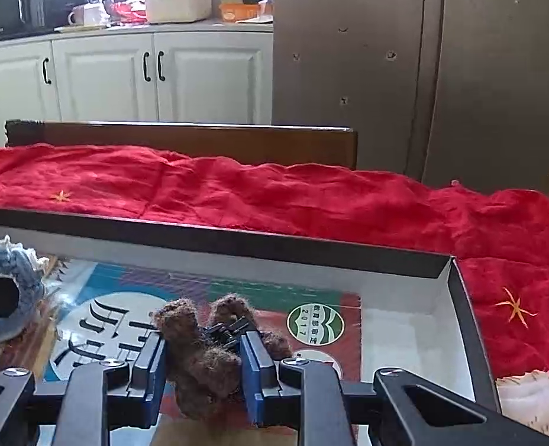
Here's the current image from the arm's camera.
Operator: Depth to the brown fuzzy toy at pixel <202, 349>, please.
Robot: 13.5 centimetres
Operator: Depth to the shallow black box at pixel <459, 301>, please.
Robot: 20.2 centimetres
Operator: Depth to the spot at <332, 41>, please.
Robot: 107.7 centimetres
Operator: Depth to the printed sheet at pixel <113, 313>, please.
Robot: 21.9 centimetres
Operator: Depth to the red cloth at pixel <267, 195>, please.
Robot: 34.4 centimetres
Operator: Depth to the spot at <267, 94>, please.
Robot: 151.8 centimetres
